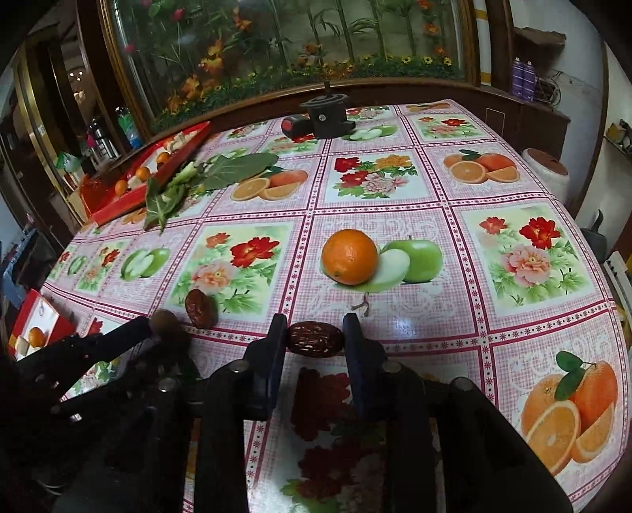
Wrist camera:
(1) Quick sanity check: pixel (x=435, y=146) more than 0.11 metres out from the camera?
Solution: yep
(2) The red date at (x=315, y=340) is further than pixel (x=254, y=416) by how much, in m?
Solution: 0.045 metres
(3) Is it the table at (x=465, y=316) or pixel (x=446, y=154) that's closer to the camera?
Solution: the table at (x=465, y=316)
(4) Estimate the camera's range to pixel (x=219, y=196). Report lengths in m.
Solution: 0.273 metres
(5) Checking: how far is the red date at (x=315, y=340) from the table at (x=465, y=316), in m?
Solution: 0.089 metres
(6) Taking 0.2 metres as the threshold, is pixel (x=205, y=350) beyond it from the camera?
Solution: nope
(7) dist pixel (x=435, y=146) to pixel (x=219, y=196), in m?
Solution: 0.272 metres
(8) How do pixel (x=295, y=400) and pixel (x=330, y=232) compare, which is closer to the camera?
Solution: pixel (x=295, y=400)
